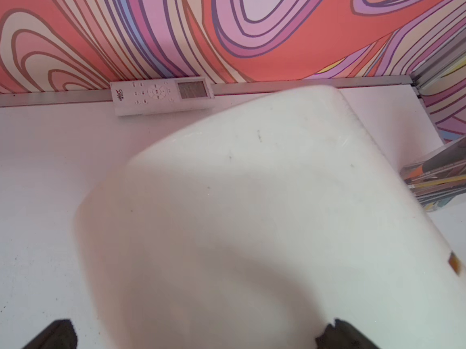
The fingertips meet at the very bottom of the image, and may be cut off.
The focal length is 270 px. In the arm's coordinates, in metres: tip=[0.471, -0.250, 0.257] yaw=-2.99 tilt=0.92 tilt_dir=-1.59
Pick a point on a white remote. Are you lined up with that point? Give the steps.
White remote: pixel (159, 96)
Going straight down, the gripper lands at: (152, 322)
Gap right in the image: about -0.009 m (as if seen from straight overhead; perspective puts the point's pixel right of the landing spot)
Gap up in the image: about 0.285 m
Image right, in the arm's axes = (cos(yaw), sin(yaw)) = (cos(-2.99), sin(-2.99)) = (-0.989, -0.151)
Image up, in the arm's axes = (-sin(yaw), cos(yaw)) = (0.151, -0.989)
Move = gap right * image right + gap up * image up = -0.009 * (-0.989, -0.151) + 0.285 * (0.151, -0.989) = (0.052, -0.281) m
Goal = tip + move = (0.471, -0.250) + (0.052, -0.281) = (0.523, -0.531) m
Distance to move = sqrt(0.052^2 + (-0.281)^2) = 0.286 m
Lined up (within 0.02 m)? 0.286 >= 0.02, so no
